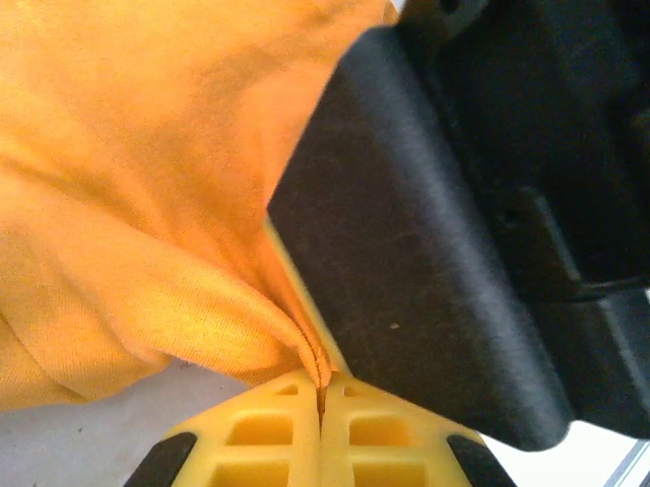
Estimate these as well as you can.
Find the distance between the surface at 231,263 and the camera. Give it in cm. Approximately 12.0 centimeters
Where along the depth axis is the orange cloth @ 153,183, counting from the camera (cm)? Approximately 11.9 centimeters
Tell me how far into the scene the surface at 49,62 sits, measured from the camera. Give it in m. Approximately 0.119 meters
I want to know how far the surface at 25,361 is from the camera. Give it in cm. Approximately 10.2 centimeters
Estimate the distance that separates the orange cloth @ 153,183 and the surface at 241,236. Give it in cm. Approximately 3.1 centimeters
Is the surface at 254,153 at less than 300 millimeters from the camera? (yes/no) Yes
